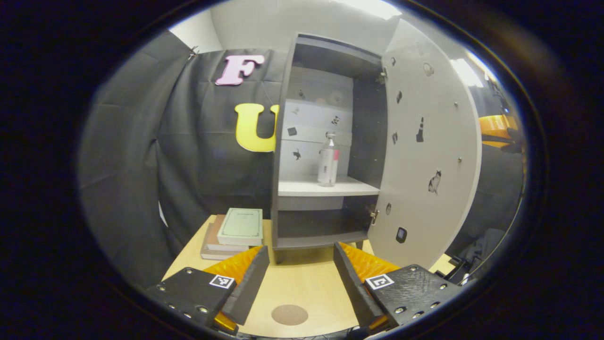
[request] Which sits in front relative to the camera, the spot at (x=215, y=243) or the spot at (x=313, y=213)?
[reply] The closer one is the spot at (x=215, y=243).
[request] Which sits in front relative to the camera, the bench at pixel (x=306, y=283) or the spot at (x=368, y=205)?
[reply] The closer one is the bench at pixel (x=306, y=283).
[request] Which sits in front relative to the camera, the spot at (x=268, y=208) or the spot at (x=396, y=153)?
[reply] The closer one is the spot at (x=396, y=153).
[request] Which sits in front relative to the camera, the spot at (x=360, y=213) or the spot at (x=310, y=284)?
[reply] The closer one is the spot at (x=310, y=284).
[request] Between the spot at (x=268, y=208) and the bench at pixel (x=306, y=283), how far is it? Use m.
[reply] Close to 0.592 metres.
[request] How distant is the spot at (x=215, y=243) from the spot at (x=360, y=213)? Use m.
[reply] I get 0.633 metres.
